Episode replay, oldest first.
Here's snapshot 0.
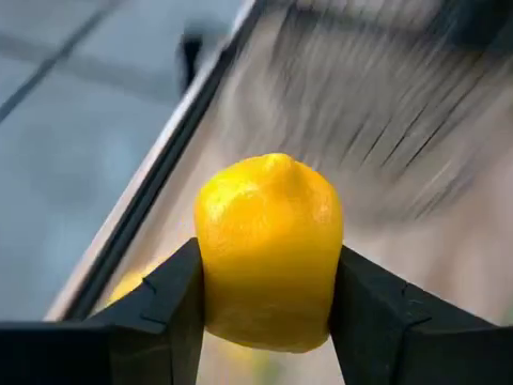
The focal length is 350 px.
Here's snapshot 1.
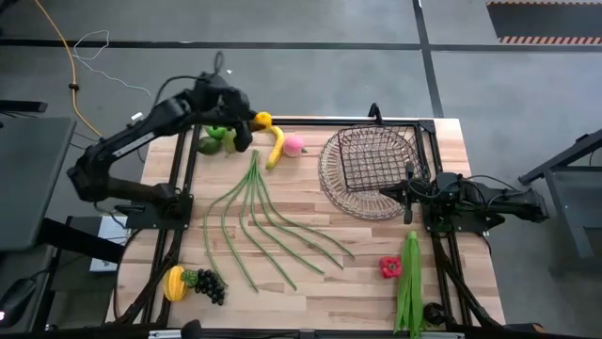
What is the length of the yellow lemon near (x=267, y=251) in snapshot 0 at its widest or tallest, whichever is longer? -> 5 cm
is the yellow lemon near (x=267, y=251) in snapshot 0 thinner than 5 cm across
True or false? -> True
